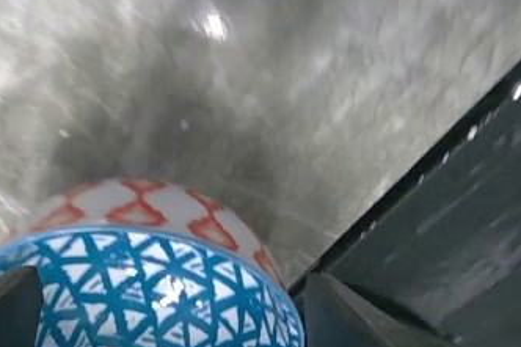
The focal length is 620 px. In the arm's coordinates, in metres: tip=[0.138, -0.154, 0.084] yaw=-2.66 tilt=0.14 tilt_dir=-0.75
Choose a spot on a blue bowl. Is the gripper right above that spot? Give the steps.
Blue bowl: pixel (160, 328)
Going straight down, the gripper lands at: (193, 98)
Error right in the image ~ -0.013 m
Error up in the image ~ -0.104 m
Image right, in the arm's axes = (cos(yaw), sin(yaw)) = (cos(-2.66), sin(-2.66)) = (-0.886, -0.463)
Image up, in the arm's axes = (-sin(yaw), cos(yaw)) = (0.463, -0.886)
Move = error right * image right + error up * image up = -0.013 * (-0.886, -0.463) + (-0.104) * (0.463, -0.886) = (-0.037, 0.098) m
Goal = tip + move = (0.138, -0.154) + (-0.037, 0.098) = (0.101, -0.056) m
Distance to move = sqrt((-0.037)**2 + 0.098**2) = 0.105 m
Lined up (within 0.02 m)? 0.105 >= 0.02, so no
